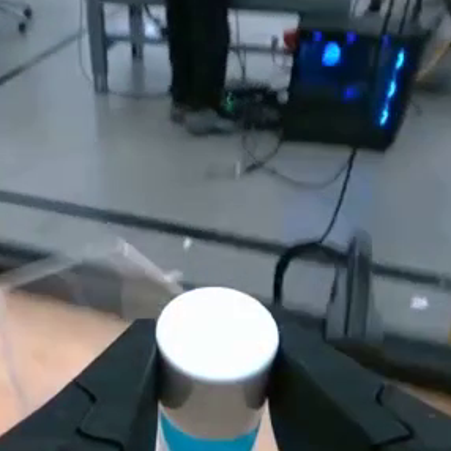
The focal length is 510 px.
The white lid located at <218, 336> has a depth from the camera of 3.8 inches.
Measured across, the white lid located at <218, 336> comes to 0.9 inches.
